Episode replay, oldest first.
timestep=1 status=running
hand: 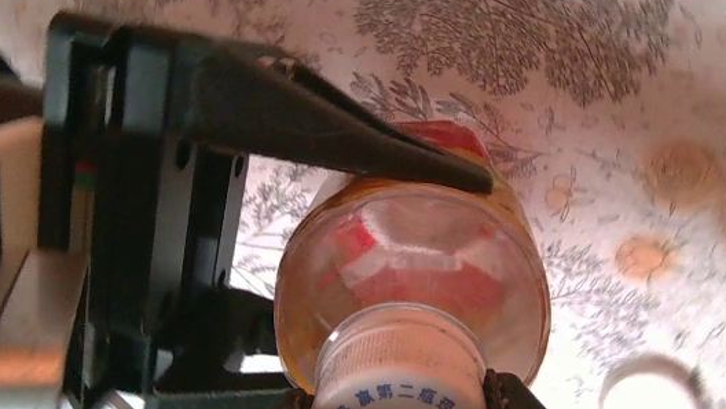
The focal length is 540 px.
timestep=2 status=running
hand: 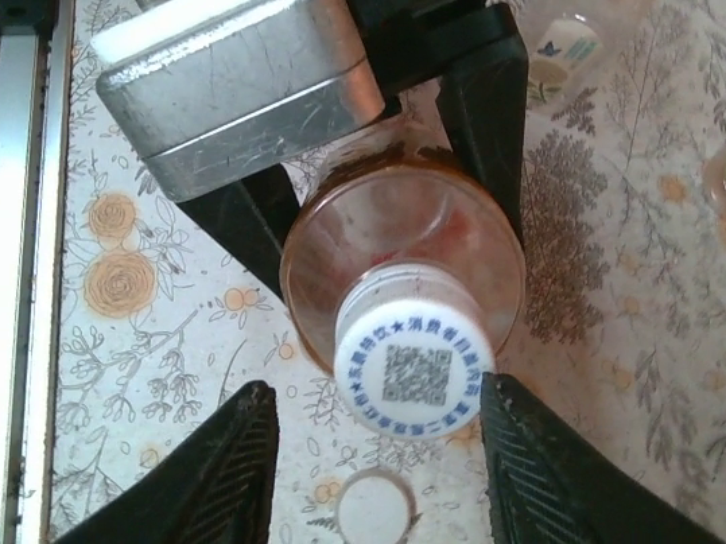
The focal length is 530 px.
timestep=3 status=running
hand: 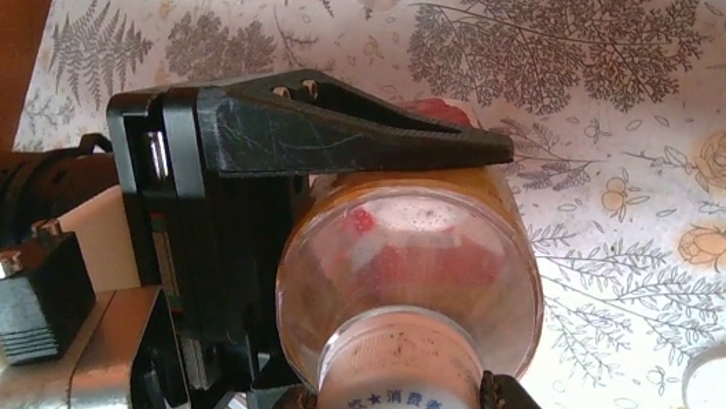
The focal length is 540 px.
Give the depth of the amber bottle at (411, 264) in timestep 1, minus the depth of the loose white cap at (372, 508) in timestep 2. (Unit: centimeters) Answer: -15.9
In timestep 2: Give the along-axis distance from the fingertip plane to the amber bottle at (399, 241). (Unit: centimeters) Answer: 4.3
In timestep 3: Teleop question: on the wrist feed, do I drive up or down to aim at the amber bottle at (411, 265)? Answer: up
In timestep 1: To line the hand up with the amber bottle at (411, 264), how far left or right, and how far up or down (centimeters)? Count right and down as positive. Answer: [0.4, -1.0]
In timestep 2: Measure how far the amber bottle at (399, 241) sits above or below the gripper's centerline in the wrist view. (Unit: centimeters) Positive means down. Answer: -1.0
